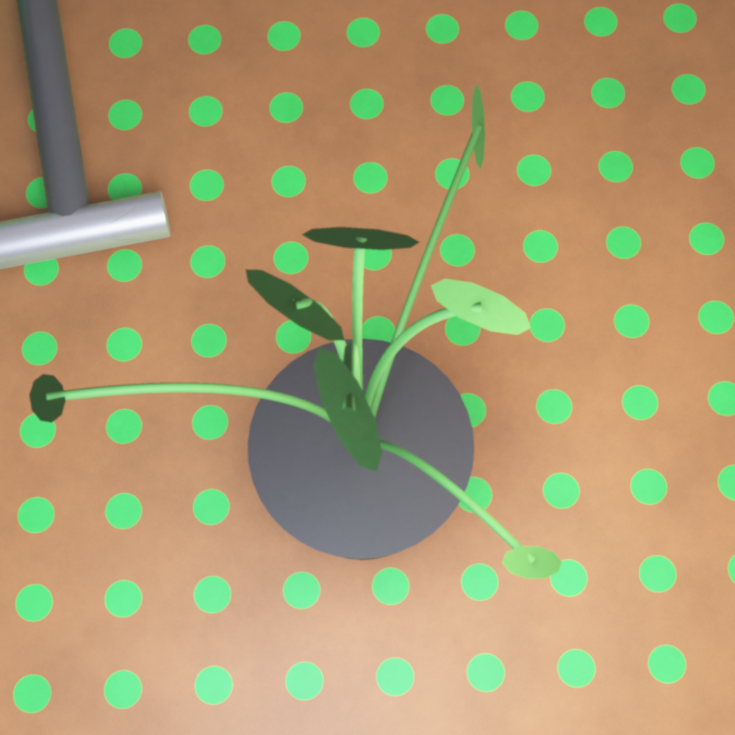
How much distance separates the camera from the spot at pixel [522, 709]? Round it.
About 80 cm.

Report the depth value at the spot at pixel [230, 698]. Round it.
About 80 cm.

Guess how far the spot at pixel [30, 564] is from the lens. Round it.
About 82 cm.

Need depth of the spot at pixel [23, 148] from the camera. Round it.
About 90 cm.

Is the gap between the camera and the spot at pixel [356, 165] smaller than 200 cm? Return a boolean.
True

